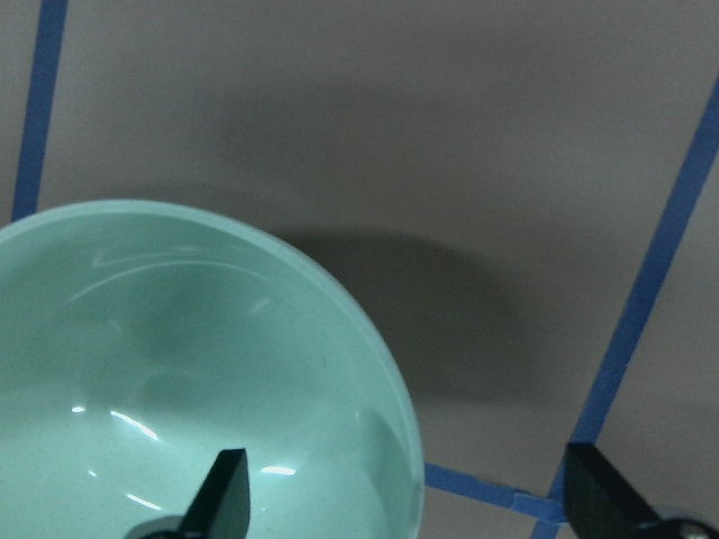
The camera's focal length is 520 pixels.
Estimate the camera's range to the spot at (x=646, y=373).

0.191 meters.

Checking: how far is the spot at (x=701, y=366) from the spot at (x=418, y=416)?

0.105 meters.

What distance separates the spot at (x=406, y=207) from the camera?

0.187 meters.

